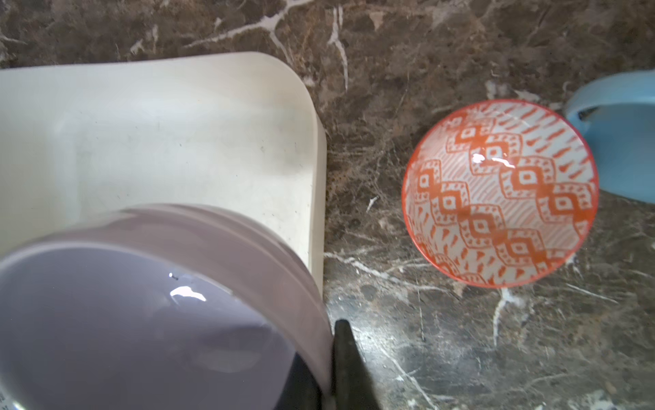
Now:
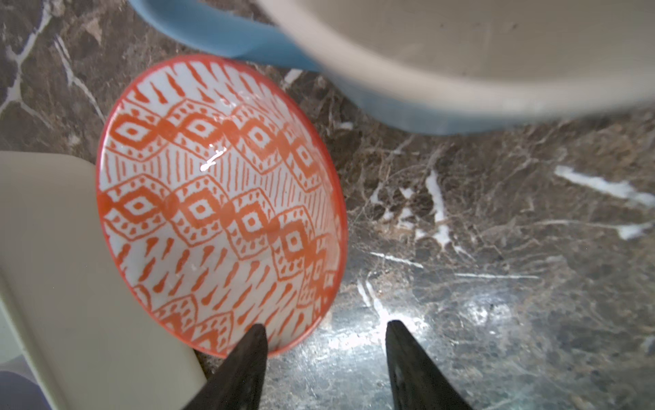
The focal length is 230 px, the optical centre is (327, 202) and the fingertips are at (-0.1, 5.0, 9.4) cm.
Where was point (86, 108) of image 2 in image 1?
[335, 66]
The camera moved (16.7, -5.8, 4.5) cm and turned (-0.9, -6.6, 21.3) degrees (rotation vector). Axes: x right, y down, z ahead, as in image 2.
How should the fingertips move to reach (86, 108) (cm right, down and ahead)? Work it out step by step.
In image 1: (335, 66)
Lens distortion: small
Without the rotation = (335, 66) rotated by (0.9, 6.6, -21.3) degrees = (310, 63)
Shift in x = 310 - 86 = 224 px
Pixels from centre = 310 - 327 = -17 px
Depth = (focal length * move right - pixels from centre * move ahead) / shift = (230 * 16.7 - (-17) * 4.5) / 224 = (3841 - (-76.5)) / 224 = 3917.5 / 224 = 17.5 cm
Right of the camera: about -18.4 cm
Down from the camera: about -6.7 cm
From the fingertips = (right, down, depth) - fingertips = (-18.4, -6.7, 17.5) - (-0.1, 5.0, 9.4) = (-18.3, -11.7, 8.1) cm
Would closing now pinch that exact spot? no
